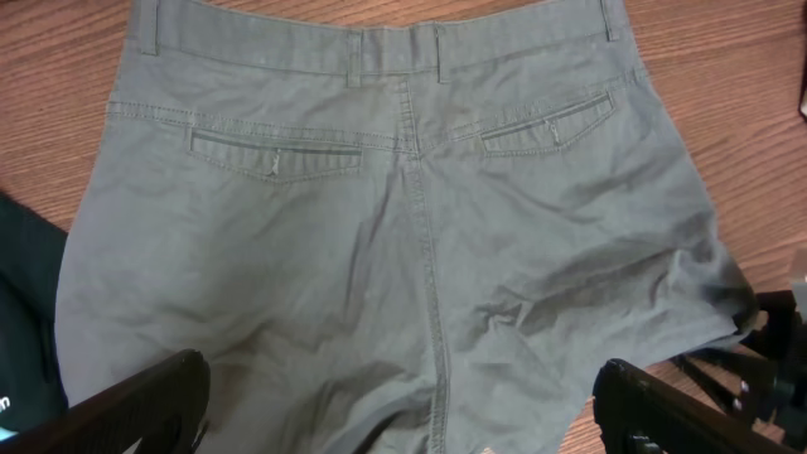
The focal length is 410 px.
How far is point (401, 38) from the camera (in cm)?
35.2
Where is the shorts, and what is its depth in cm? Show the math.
Location: (404, 227)
Endpoints: (73, 226), (715, 226)
Apparent size = 715 − 73 = 642 px
Real size ≈ 53.6 cm
Distance from the camera = focal length × real size / apparent size = 410 × 53.6 / 642 = 34.2 cm
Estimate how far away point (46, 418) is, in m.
0.281
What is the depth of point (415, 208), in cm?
34.8
